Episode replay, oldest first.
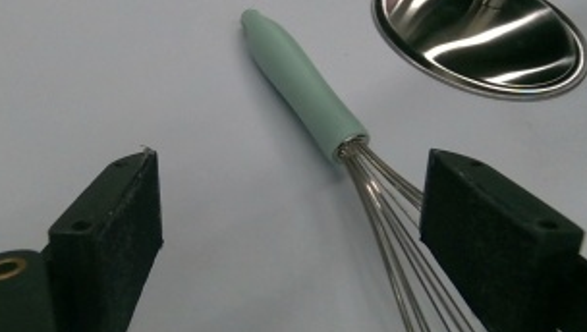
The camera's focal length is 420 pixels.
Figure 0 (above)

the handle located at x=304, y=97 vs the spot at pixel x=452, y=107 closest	The handle located at x=304, y=97.
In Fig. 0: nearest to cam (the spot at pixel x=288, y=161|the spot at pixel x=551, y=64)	The spot at pixel x=288, y=161.
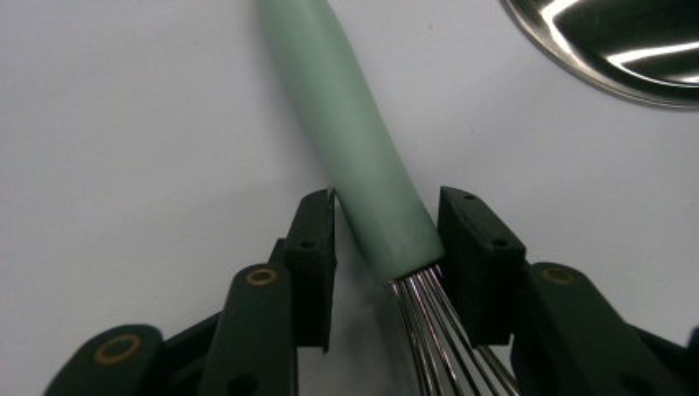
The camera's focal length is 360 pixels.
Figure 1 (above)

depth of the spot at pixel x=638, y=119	13.5 centimetres.
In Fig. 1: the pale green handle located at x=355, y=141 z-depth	8.9 centimetres.
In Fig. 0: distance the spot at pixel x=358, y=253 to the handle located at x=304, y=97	7.9 centimetres.
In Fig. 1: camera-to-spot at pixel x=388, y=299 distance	11.4 centimetres.
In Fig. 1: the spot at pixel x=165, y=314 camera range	10.8 centimetres.
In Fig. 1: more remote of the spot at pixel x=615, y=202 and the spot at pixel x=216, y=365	The spot at pixel x=615, y=202.
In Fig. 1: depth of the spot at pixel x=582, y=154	13.0 centimetres.
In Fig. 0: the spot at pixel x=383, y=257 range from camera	18.7 centimetres.
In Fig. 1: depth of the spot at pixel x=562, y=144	13.0 centimetres.
